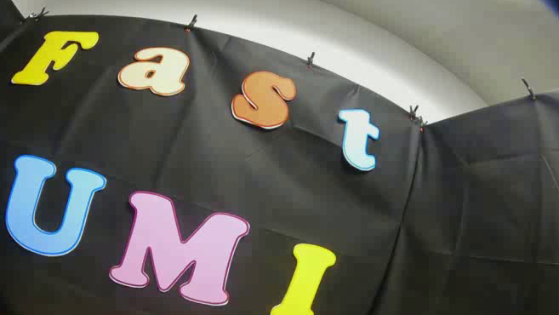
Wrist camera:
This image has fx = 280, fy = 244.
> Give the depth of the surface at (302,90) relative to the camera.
98.1 cm
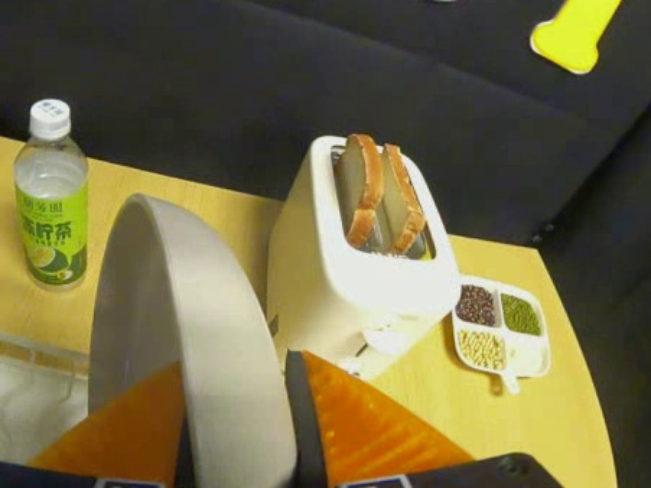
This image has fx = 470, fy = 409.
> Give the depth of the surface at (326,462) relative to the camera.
9.2 cm
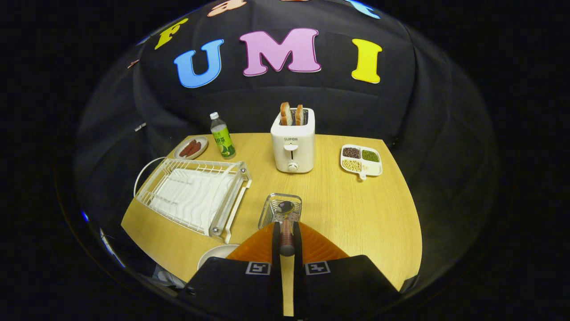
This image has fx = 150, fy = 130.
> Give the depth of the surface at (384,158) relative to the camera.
47.7 cm
